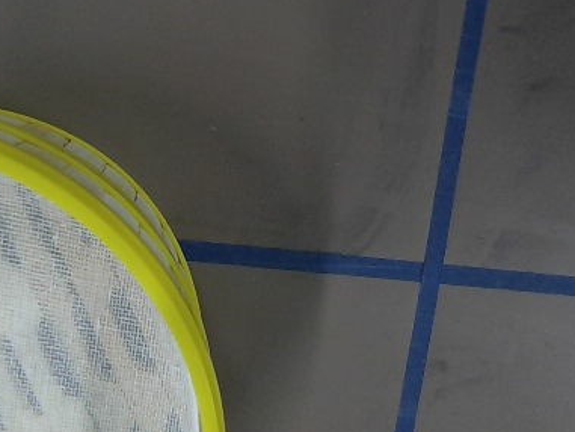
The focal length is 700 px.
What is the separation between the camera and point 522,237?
0.357 metres

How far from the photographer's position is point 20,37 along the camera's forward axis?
294 mm

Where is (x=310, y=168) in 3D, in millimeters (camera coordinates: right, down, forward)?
(10, -22, 329)

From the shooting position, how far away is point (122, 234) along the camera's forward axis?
0.643 feet

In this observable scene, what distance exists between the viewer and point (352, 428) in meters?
0.357

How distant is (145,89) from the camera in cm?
30.8

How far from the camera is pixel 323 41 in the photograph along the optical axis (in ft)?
1.052

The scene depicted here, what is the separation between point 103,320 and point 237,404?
0.419 ft

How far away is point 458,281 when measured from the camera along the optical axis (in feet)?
1.162

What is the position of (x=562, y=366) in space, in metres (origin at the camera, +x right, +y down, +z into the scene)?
(0.141, 0.077, 0.374)

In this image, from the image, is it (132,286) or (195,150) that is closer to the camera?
(132,286)

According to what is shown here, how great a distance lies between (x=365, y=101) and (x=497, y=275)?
0.363ft

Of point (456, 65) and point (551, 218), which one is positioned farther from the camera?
point (551, 218)

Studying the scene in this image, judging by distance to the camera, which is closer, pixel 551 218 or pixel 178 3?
pixel 178 3

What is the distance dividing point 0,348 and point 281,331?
145mm

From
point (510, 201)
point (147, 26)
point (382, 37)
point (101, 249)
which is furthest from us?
point (510, 201)

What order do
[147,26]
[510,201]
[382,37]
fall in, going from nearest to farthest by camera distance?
[147,26] → [382,37] → [510,201]

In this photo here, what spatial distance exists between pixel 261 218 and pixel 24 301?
129mm

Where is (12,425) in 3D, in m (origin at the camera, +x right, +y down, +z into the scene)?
(-0.095, 0.073, 0.236)

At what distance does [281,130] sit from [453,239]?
0.333 ft

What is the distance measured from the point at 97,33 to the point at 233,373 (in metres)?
0.171

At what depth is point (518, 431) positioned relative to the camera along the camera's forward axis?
0.375m

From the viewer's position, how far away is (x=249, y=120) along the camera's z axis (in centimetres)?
32.0
